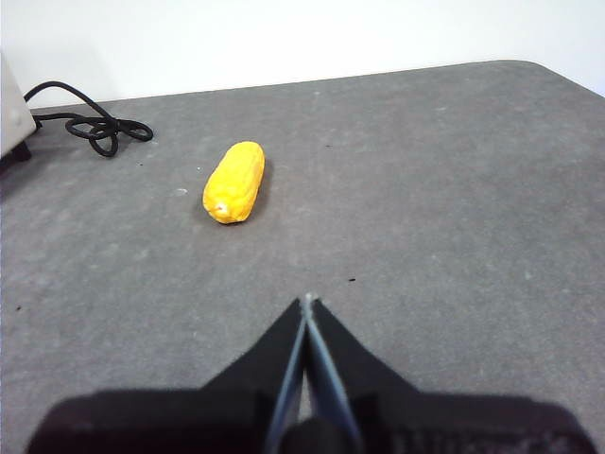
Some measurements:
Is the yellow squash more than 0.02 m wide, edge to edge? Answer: Yep.
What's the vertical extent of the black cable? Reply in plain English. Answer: The black cable rises 0.036 m from the work surface.
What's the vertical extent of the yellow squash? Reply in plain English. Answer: The yellow squash rises 0.037 m from the work surface.
